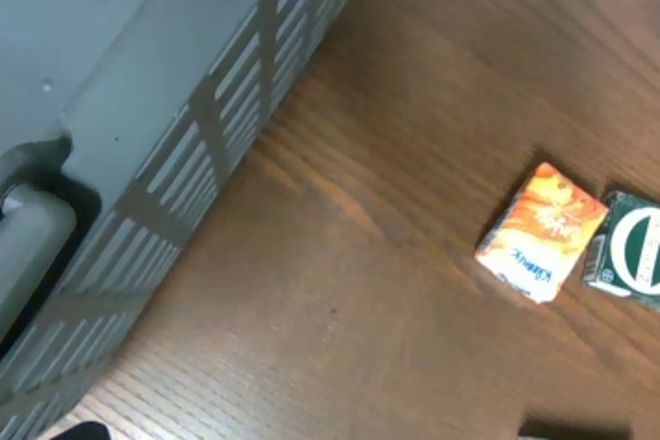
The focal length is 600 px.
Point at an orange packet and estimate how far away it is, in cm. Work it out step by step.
Pixel: (534, 244)
Edges: (509, 282), (575, 188)
Span in the image = sqrt((575 - 509)^2 + (282 - 188)^2) = 115 px
Physical span: about 7.3 cm
Depth = focal length * physical span / span in the image = 600 * 7.3 / 115 = 38.1 cm
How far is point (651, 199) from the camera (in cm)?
42.1
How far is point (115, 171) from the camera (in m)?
0.171
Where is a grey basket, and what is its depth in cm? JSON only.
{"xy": [110, 145], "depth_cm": 17.1}
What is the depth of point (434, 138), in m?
0.400
